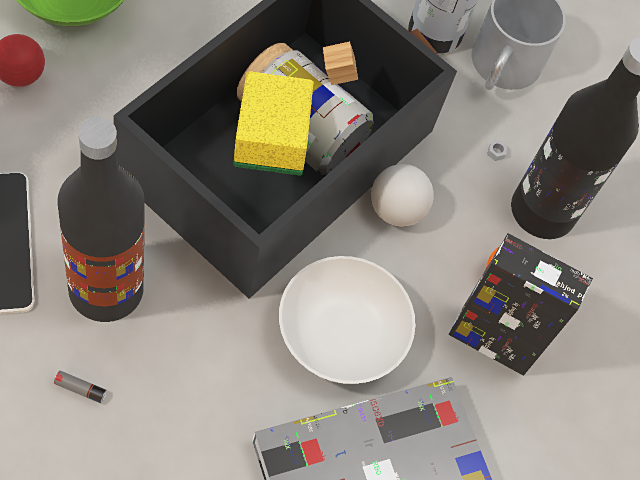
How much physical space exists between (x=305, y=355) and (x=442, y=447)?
0.164 metres

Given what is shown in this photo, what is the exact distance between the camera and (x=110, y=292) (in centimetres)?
114.3

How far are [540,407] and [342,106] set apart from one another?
373 millimetres

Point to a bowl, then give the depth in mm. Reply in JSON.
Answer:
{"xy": [347, 319], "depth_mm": 1238}

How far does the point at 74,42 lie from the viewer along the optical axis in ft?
4.429

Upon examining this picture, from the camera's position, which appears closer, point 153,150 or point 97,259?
point 97,259

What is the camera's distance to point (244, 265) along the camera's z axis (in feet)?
3.894

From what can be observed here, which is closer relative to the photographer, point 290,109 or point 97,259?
point 97,259

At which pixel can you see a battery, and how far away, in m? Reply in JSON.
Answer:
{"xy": [80, 386], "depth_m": 1.157}

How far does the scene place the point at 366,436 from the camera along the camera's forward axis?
1157 mm

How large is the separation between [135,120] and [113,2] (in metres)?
0.228

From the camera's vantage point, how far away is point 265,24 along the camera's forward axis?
1287 millimetres

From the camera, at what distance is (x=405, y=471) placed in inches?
45.14

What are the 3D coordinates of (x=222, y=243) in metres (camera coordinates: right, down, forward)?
(-0.097, 0.003, 1.190)

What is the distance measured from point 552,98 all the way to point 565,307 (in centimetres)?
38.9

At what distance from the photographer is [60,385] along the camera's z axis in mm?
1160

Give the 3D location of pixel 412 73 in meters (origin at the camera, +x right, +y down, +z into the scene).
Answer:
(0.100, -0.181, 1.298)

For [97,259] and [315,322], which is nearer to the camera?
[97,259]

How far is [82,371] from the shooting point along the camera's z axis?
1.179 metres
